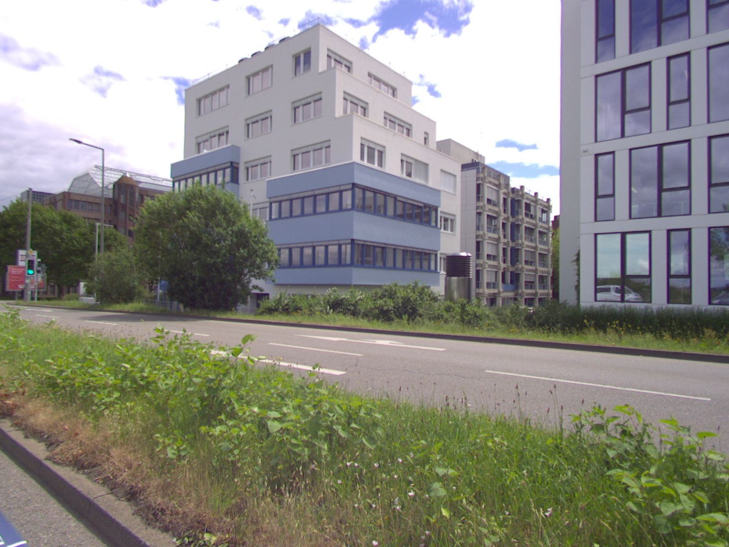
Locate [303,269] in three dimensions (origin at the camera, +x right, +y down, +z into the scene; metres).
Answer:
(-4.48, -0.25, 33.59)

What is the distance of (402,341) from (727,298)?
47.7 feet

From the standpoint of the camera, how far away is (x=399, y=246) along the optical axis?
115 feet

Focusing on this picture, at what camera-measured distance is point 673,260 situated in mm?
19533

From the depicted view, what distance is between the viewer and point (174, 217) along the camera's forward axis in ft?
72.0

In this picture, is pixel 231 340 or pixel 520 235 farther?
pixel 520 235

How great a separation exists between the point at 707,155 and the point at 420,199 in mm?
20772

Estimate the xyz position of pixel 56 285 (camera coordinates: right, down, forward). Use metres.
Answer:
(-45.82, 1.77, 67.88)

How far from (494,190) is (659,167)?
140ft

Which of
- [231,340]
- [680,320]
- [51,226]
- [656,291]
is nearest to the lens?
[231,340]

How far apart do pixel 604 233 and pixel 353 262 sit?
15.1 m

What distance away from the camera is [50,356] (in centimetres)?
628

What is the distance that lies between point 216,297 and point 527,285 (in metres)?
60.3

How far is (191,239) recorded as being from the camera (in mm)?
20752

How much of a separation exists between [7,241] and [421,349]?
74.3 meters

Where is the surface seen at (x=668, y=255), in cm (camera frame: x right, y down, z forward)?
(1245, -71, 1953)

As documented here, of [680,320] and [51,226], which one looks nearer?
[680,320]

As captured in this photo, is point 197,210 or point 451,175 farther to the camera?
point 451,175

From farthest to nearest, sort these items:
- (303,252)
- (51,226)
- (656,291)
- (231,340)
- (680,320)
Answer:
(51,226), (303,252), (656,291), (680,320), (231,340)

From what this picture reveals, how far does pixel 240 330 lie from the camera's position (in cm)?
1503

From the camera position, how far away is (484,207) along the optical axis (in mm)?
58693

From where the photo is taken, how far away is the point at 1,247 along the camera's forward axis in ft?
213

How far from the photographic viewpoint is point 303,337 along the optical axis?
42.3 feet
